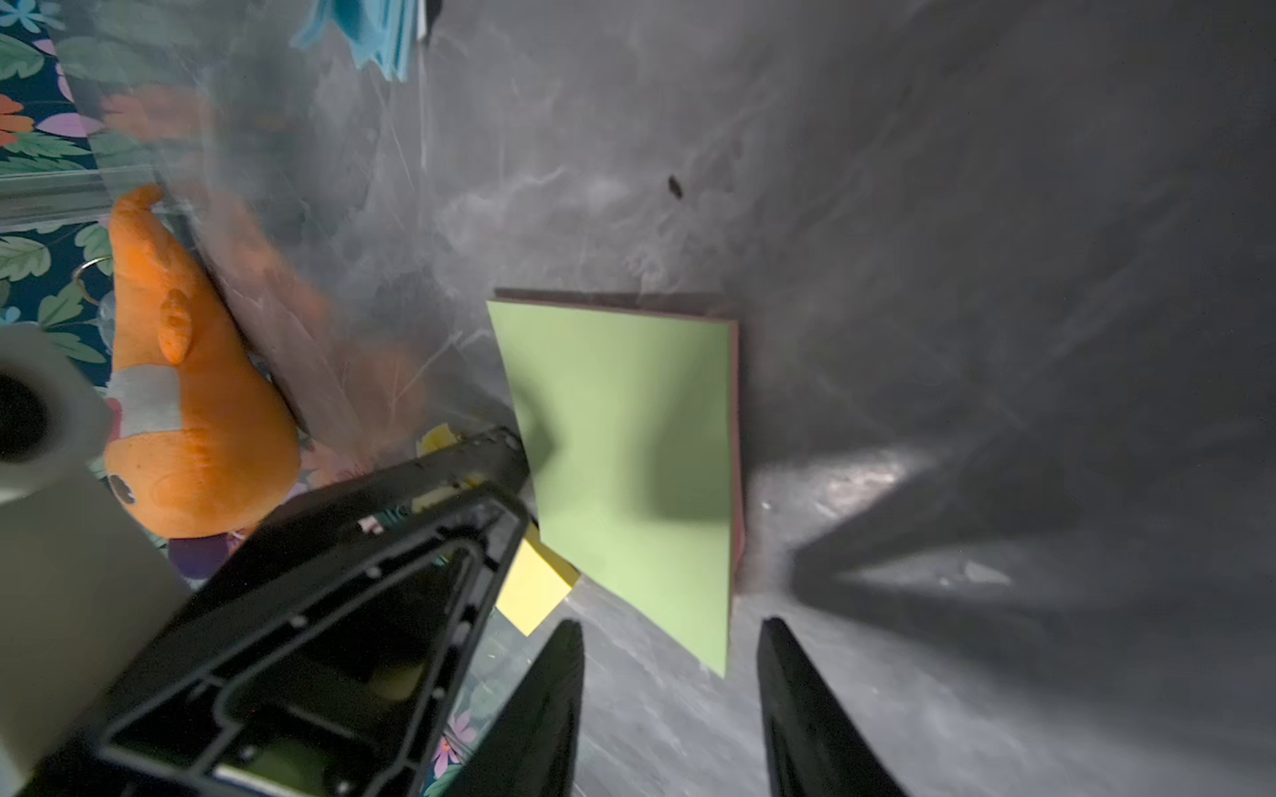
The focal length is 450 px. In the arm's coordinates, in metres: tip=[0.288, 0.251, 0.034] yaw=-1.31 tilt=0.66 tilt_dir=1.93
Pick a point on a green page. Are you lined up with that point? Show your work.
Green page: at (622, 383)
Going straight down, the gripper lands at: (710, 578)
Gap right in the picture ≈ -0.027 m
Gap up in the picture ≈ 0.041 m
Picture right, in the arm's axes = (cos(yaw), sin(yaw)) = (cos(-1.31), sin(-1.31)) = (0.258, -0.966)
Picture up, in the arm's axes = (-sin(yaw), cos(yaw)) = (0.966, 0.258)
Move = gap right × picture right + gap up × picture up = -0.027 × (0.258, -0.966) + 0.041 × (0.966, 0.258) = (0.033, 0.037) m
Goal = tip + move = (0.288, 0.251) + (0.033, 0.037) = (0.321, 0.288) m
Distance to move = √(0.033² + 0.037²) = 0.050 m
Lined up (within 0.02 m)? 0.050 ≥ 0.02, so no
